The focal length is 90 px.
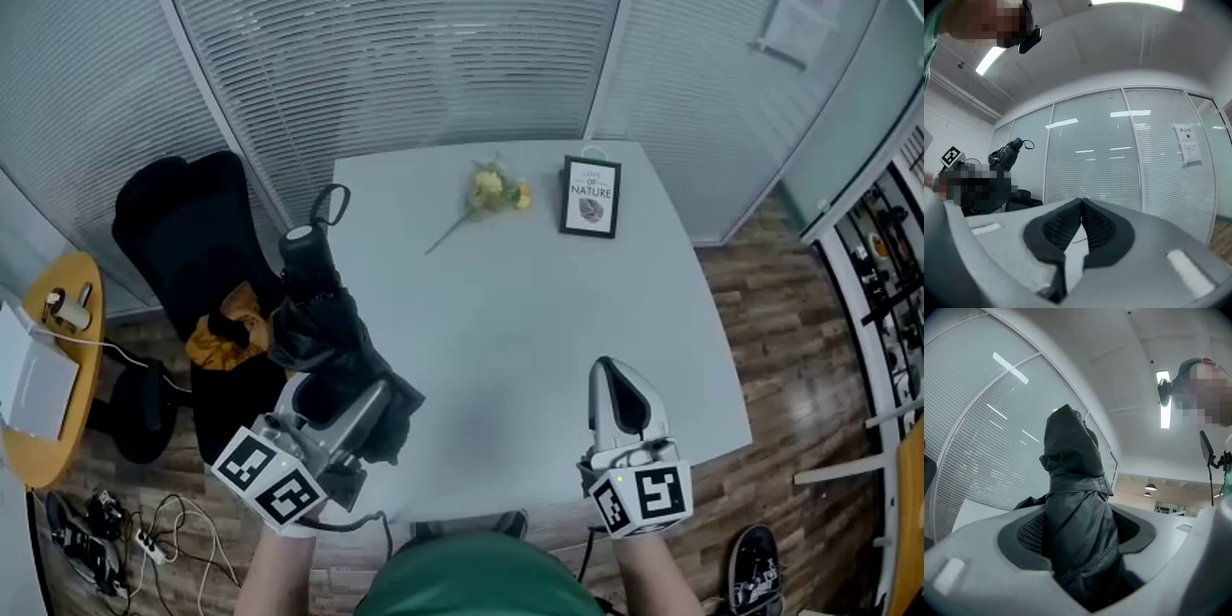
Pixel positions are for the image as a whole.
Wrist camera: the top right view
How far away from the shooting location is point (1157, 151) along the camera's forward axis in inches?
29.77

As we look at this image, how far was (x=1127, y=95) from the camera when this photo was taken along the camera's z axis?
3.418 ft

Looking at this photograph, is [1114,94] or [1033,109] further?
[1033,109]

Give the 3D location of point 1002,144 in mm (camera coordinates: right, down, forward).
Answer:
(-1666, -204, 1694)

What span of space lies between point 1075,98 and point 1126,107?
0.807m

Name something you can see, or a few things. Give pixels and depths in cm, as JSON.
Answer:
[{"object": "umbrella", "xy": [1006, 153], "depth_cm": 24.7}]

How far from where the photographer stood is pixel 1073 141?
1103mm

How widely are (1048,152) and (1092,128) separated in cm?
64.7

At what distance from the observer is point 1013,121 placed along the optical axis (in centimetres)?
177.0

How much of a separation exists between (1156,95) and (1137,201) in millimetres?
1436

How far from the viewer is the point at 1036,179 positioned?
113.4cm

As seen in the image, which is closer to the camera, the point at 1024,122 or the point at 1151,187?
the point at 1151,187

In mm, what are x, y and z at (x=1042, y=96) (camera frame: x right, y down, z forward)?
(-772, -1222, 1677)

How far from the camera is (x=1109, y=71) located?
129.8 centimetres

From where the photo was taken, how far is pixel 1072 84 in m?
1.483

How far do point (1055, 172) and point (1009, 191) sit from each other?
84.9 cm

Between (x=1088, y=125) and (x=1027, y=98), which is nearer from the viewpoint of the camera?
(x=1088, y=125)

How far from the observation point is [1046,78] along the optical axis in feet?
6.353
